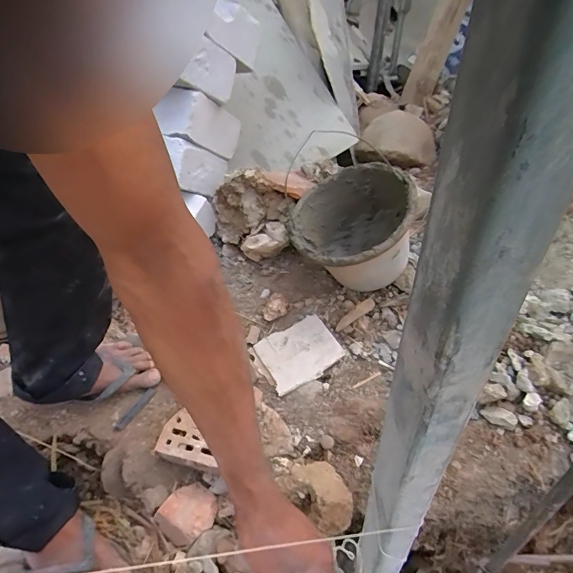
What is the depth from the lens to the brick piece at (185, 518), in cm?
63.7
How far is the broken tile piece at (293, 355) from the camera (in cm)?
78.1
